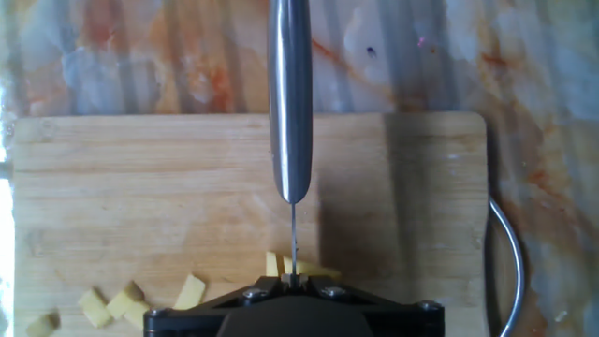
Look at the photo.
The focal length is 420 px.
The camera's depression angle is 88°.
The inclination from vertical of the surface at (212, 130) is 89°.
